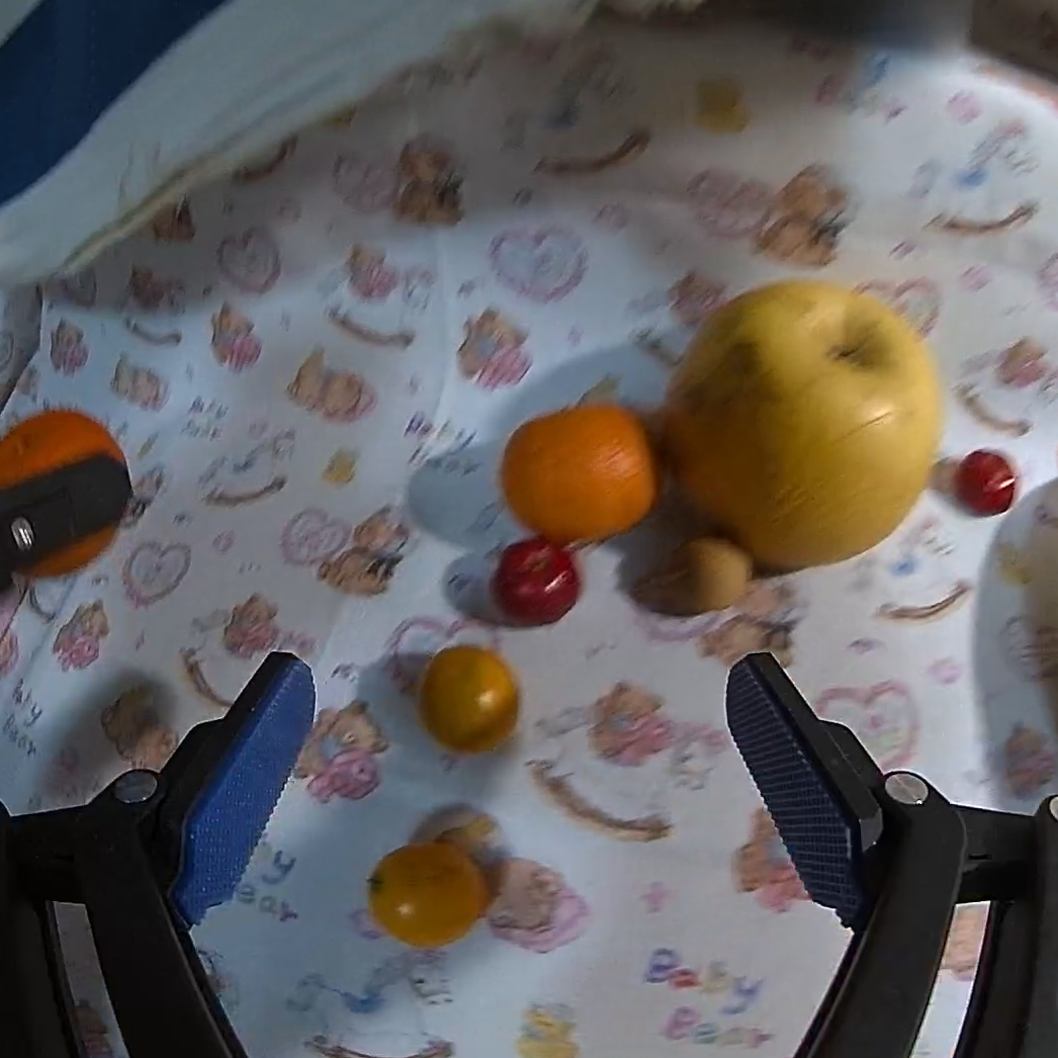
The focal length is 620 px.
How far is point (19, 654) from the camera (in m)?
0.210
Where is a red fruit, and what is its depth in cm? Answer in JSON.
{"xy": [537, 580], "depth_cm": 18.0}
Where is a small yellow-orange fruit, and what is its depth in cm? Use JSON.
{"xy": [468, 698], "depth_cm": 15.5}
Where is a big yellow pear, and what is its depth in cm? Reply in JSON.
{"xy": [805, 423], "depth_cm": 14.4}
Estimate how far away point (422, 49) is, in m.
0.104
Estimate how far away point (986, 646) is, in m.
0.158
